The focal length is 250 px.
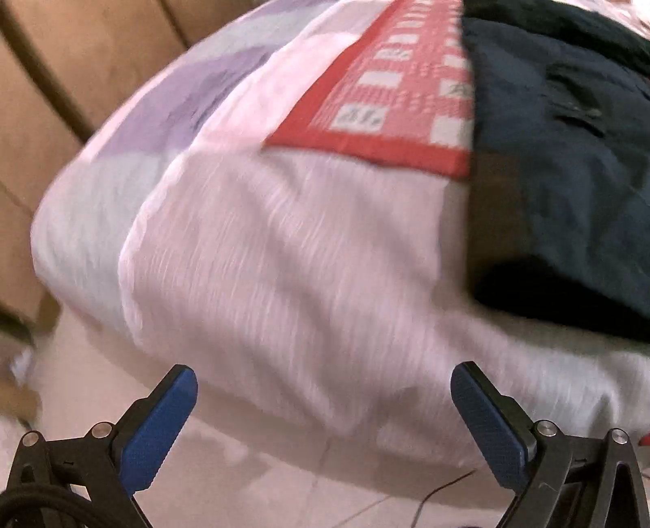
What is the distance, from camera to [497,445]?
2.02 inches

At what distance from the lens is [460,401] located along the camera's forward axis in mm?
81

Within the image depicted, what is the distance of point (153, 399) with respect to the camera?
6.7 cm

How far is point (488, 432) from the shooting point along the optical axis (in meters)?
0.06

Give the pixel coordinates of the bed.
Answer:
(284,264)

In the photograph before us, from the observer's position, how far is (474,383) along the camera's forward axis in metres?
0.07

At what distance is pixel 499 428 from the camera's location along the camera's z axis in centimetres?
5.3

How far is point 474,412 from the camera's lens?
7.0 centimetres

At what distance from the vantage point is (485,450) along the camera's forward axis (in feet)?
0.18
